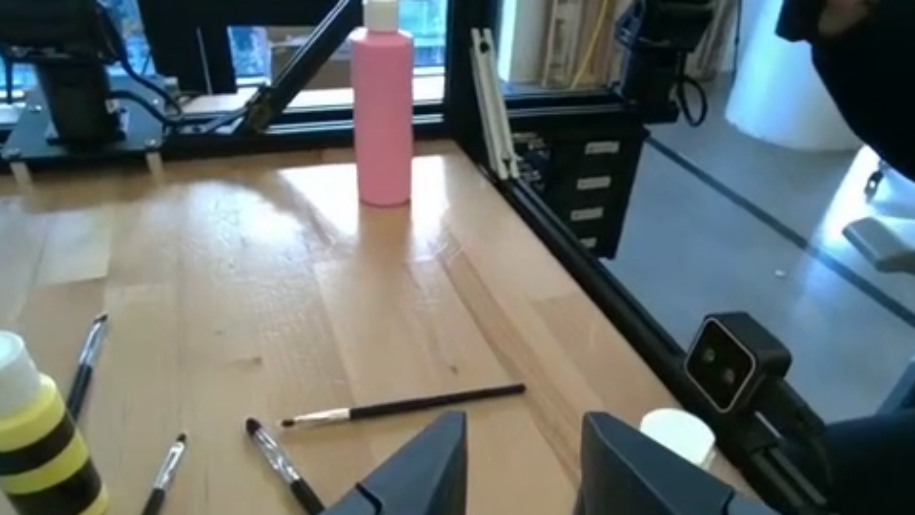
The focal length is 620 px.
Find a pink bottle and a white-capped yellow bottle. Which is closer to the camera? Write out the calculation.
Pink bottle: pixel (380, 58), depth ≈ 46.5 cm
White-capped yellow bottle: pixel (16, 422), depth ≈ 23.5 cm
Comparison: 23.5 < 46.5
Closer to the camera: white-capped yellow bottle
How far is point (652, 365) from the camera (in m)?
0.407
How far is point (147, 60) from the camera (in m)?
0.913
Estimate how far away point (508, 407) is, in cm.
36.4
